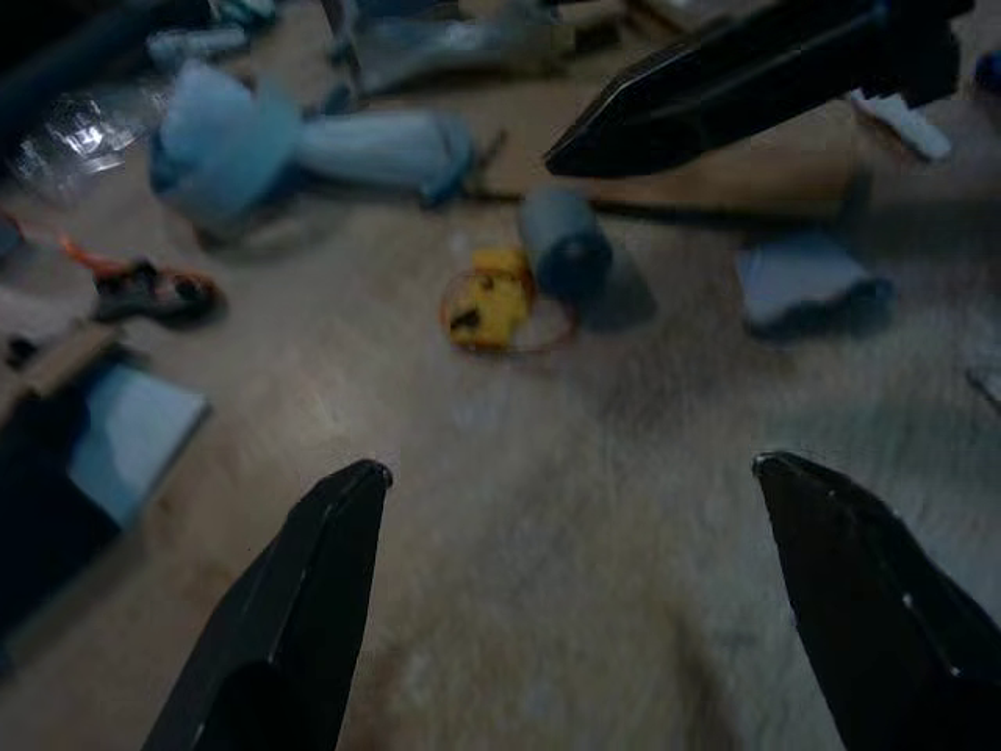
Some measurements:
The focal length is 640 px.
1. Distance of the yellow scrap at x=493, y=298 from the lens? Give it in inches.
It's 9.5 in away.
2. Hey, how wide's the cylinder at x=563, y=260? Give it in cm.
Probably around 2.7 cm.
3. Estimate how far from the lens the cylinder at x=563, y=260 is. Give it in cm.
The depth is 22.3 cm.
